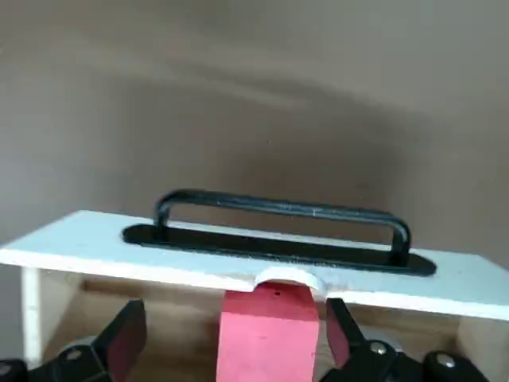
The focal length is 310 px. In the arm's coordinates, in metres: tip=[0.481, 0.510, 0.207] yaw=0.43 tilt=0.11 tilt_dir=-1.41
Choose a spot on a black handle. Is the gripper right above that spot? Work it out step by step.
Black handle: pixel (180, 196)
Going straight down, the gripper lands at: (240, 287)
Gap right in the picture ≈ -0.040 m
Gap up in the picture ≈ 0.042 m
Picture right, in the arm's axes = (cos(yaw), sin(yaw)) = (cos(0.43), sin(0.43)) = (0.909, 0.417)
Picture up, in the arm's axes = (-sin(yaw), cos(yaw)) = (-0.417, 0.909)
Move = gap right × picture right + gap up × picture up = -0.040 × (0.909, 0.417) + 0.042 × (-0.417, 0.909) = (-0.054, 0.021) m
Target = tip + move = (0.481, 0.510) + (-0.054, 0.021) = (0.427, 0.531) m
Length of the move = √((-0.054)² + 0.021²) = 0.058 m
Lined up (within 0.02 m)? 0.058 ≥ 0.02, so no
